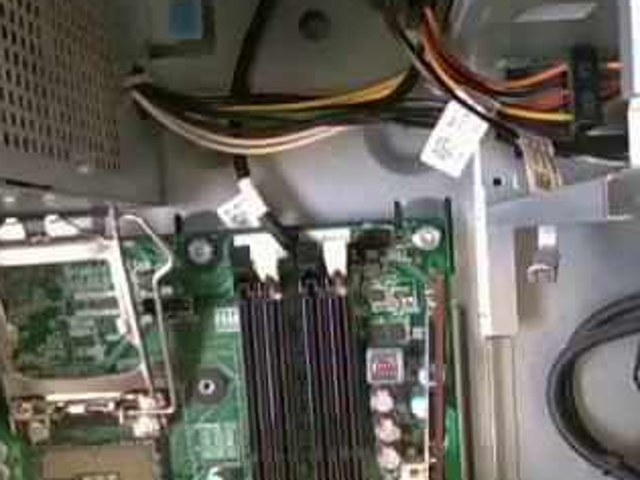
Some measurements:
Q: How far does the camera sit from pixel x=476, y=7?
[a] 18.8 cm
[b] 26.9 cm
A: [a] 18.8 cm
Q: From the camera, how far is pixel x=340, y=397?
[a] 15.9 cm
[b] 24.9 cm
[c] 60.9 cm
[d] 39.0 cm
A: [b] 24.9 cm
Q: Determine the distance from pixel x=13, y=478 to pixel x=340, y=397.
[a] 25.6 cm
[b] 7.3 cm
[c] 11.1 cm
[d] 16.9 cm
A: [c] 11.1 cm
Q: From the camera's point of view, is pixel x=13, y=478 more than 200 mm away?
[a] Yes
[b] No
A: [a] Yes
